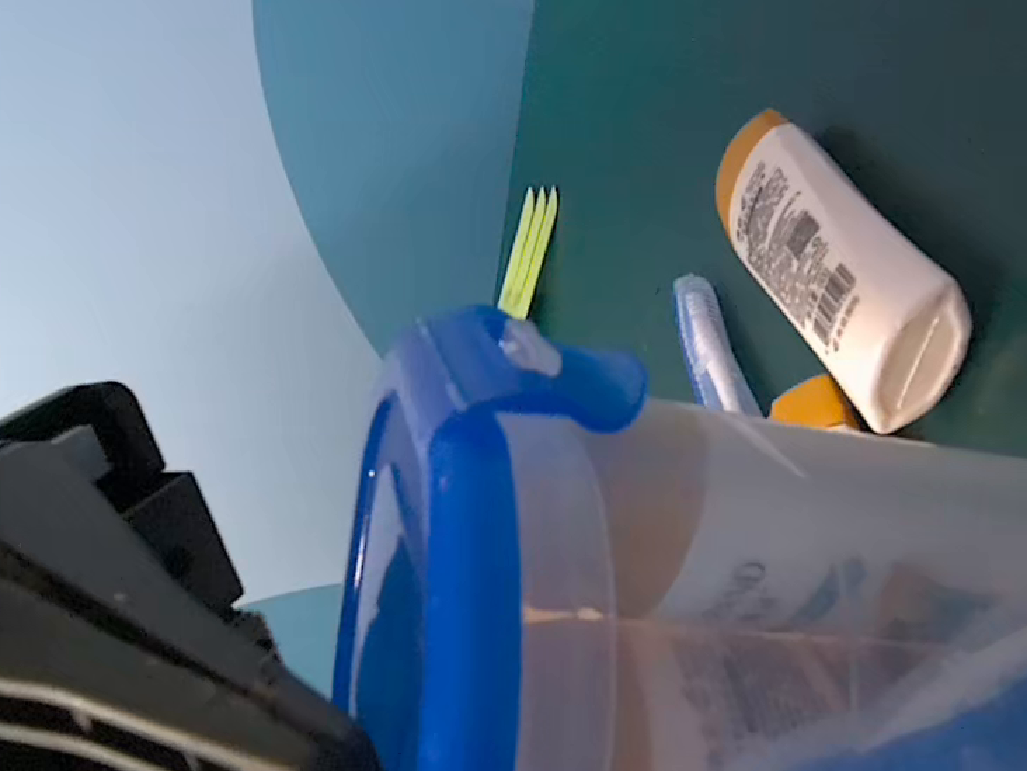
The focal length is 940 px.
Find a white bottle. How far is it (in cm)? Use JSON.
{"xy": [863, 294], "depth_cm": 23.1}
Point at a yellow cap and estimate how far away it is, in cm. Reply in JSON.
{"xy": [751, 136], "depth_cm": 30.2}
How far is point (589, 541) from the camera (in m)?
0.099
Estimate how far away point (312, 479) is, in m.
0.759
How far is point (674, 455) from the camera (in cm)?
11.6
